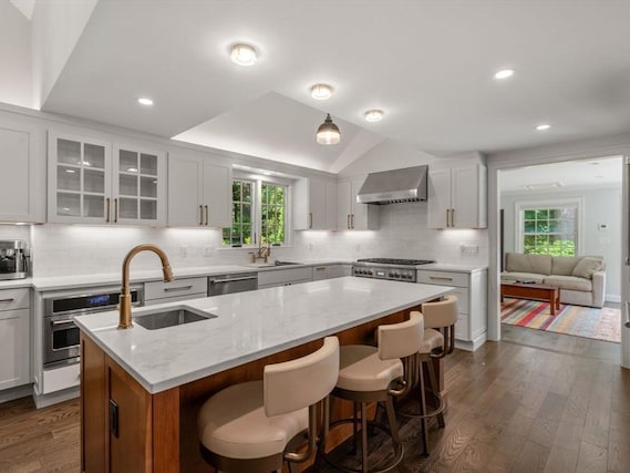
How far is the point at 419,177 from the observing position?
469 centimetres

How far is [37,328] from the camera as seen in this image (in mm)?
2717

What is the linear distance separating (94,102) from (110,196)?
90cm

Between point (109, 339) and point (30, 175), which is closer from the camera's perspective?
point (109, 339)

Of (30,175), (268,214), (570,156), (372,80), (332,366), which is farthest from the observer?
(268,214)

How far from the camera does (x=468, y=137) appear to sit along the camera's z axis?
3.80m

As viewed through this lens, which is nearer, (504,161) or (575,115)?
(575,115)

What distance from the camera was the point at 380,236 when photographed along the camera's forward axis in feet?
18.3

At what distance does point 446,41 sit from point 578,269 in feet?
21.9

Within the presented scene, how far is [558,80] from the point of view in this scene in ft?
7.97

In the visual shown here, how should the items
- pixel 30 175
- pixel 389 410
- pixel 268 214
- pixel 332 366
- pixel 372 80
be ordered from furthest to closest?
pixel 268 214
pixel 30 175
pixel 372 80
pixel 389 410
pixel 332 366

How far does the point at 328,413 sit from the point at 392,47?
1.91 m

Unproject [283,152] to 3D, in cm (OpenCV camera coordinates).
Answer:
(-45, -122, 508)

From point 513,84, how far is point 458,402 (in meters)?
2.44

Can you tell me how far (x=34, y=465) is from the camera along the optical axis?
204 centimetres

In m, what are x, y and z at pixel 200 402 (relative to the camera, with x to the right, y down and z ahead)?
(-0.49, 0.71, 1.49)

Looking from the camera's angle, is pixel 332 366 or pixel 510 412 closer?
pixel 332 366

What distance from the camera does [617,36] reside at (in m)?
1.91

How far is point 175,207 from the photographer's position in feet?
12.3

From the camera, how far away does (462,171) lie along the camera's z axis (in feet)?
14.7

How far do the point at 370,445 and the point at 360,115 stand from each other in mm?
2536

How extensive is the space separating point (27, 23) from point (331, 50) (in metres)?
3.09

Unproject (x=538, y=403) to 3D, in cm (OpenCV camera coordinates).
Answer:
(178, 134, 282)
